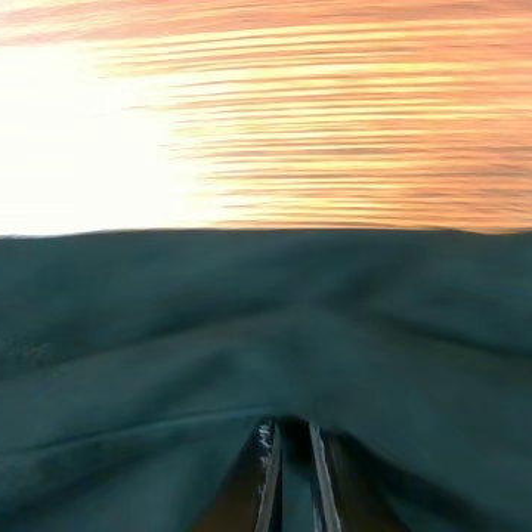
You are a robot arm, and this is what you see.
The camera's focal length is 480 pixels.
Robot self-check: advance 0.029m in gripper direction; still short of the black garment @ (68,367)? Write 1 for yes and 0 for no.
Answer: 1
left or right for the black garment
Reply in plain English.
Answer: Looks like left.
